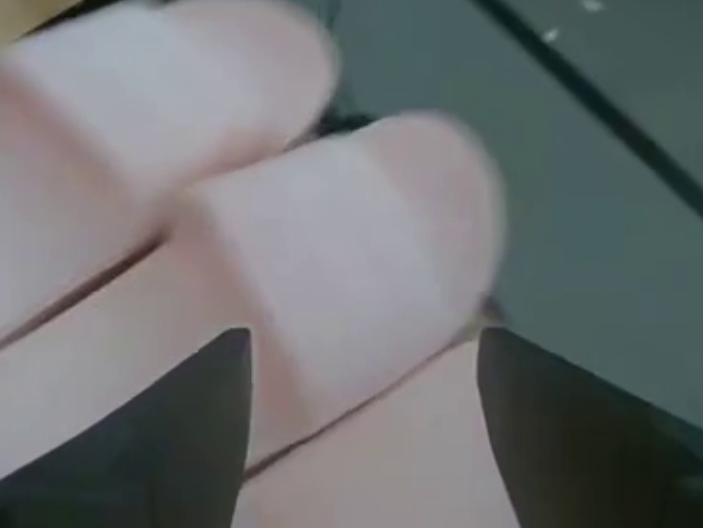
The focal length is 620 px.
- does the spot at pixel <473, 216> sit further than 500 mm away from the lens
- no
- Which would the camera see as farther away: the spot at pixel <100, 349> or the spot at pixel <574, 77>? Answer in a sentence.
- Between the spot at pixel <574, 77> and the spot at pixel <100, 349>, the one that lies farther from the camera is the spot at pixel <574, 77>.
- what depth is the spot at pixel <416, 210> at
Answer in a sentence.
- The spot at pixel <416, 210> has a depth from the camera of 249 mm.
